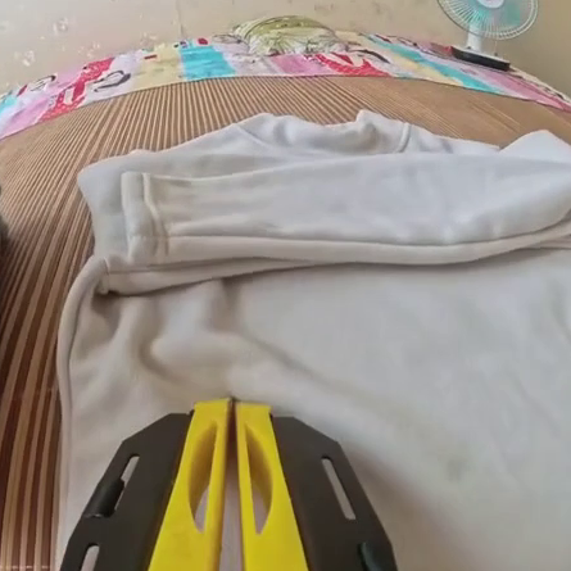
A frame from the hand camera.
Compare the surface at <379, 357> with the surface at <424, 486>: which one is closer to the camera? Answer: surface at <424, 486>
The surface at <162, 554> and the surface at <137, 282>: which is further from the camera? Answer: surface at <137, 282>
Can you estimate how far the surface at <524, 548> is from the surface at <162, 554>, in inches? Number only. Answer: 6.4
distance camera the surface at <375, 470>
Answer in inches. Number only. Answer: 5.7
